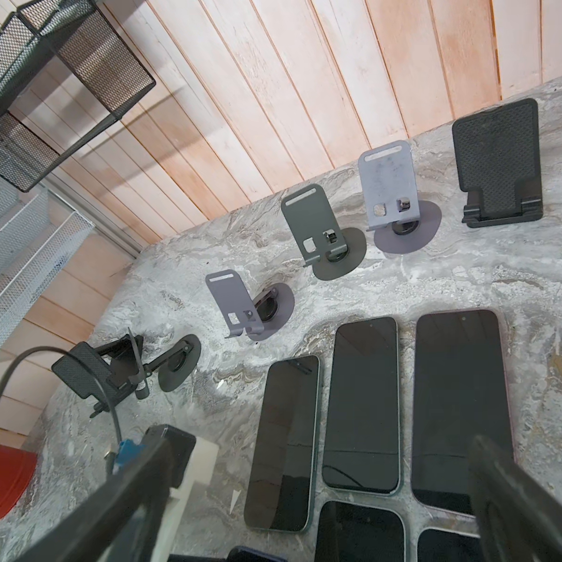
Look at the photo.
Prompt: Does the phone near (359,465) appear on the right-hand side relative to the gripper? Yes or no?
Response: yes

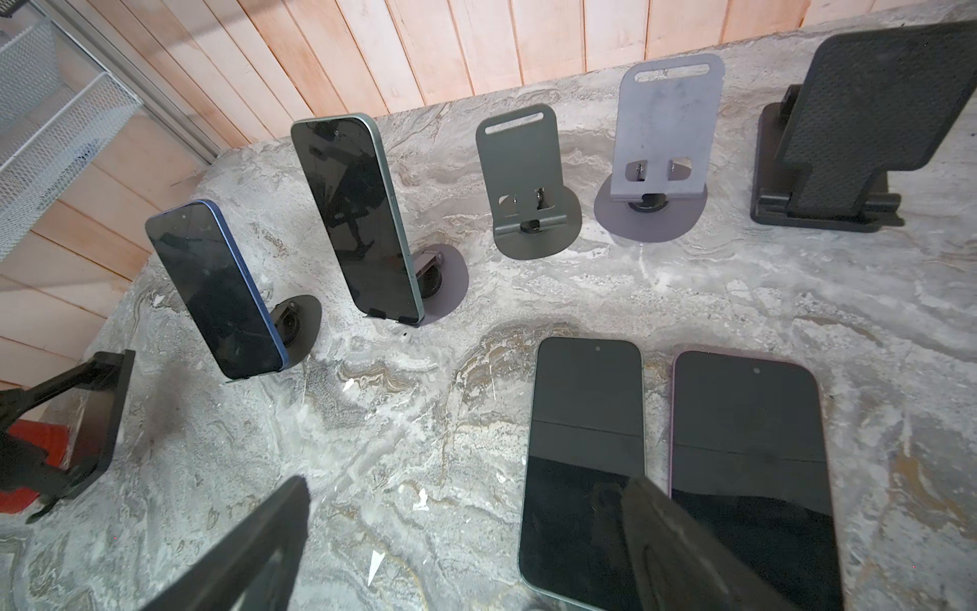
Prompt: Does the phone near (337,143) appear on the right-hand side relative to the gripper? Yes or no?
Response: no

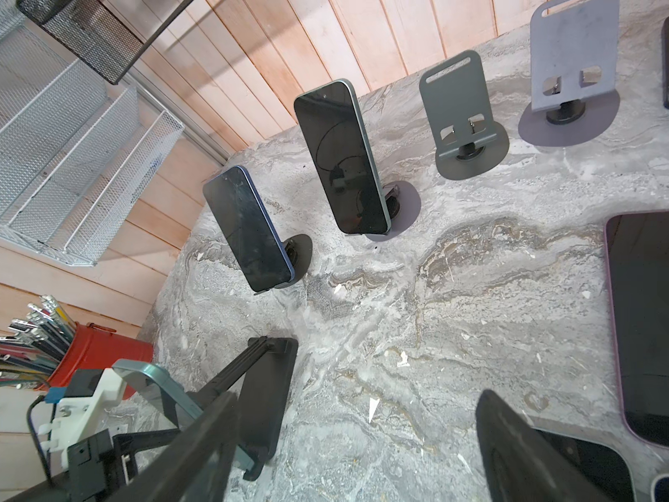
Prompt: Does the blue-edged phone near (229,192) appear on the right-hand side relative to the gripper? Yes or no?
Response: no

